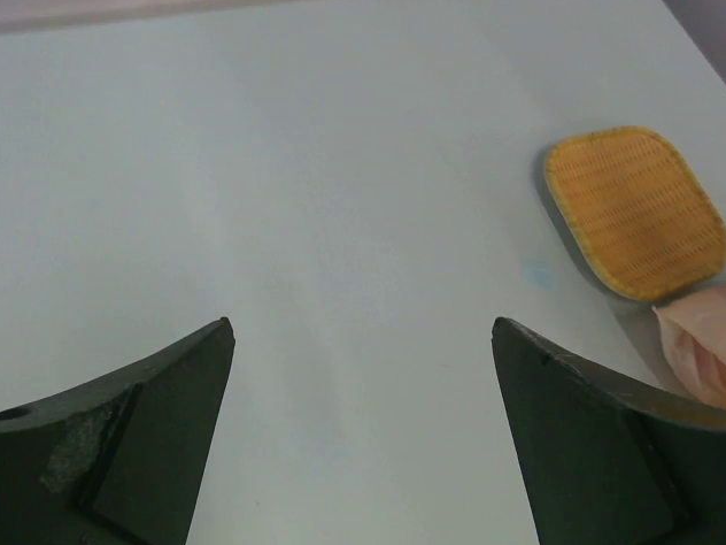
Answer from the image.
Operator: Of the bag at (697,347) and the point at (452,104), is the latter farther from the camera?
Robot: yes
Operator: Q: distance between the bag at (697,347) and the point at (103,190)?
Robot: ~55.0 cm
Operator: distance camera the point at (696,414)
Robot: ~7.4 cm
